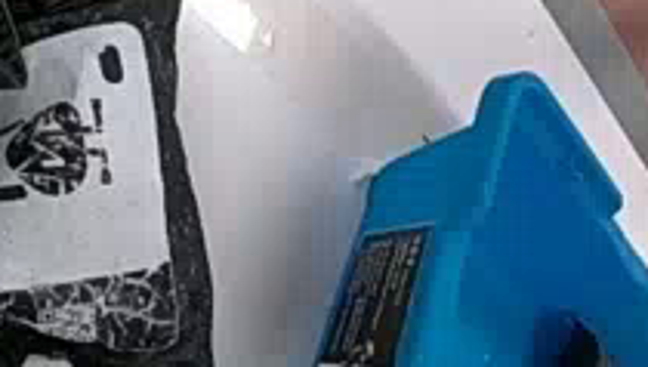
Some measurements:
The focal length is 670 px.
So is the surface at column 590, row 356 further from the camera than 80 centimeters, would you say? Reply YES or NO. NO
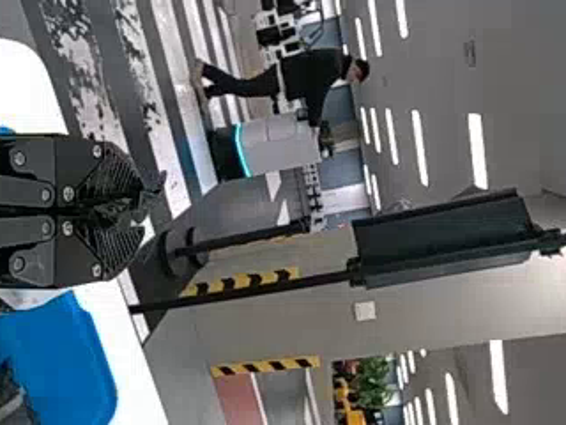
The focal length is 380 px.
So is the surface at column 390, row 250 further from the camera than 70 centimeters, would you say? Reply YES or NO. YES
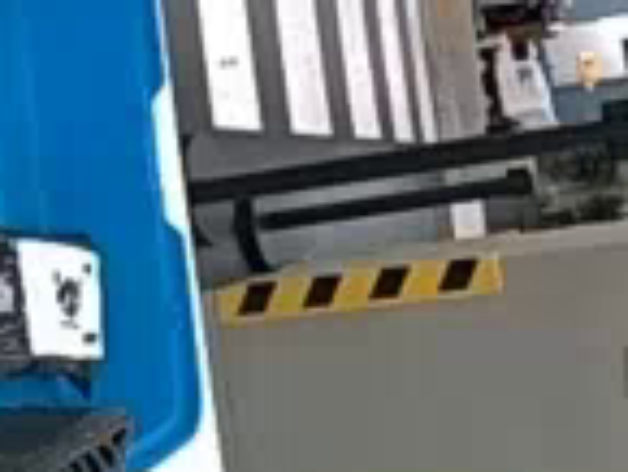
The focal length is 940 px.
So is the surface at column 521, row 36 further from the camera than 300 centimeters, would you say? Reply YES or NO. YES
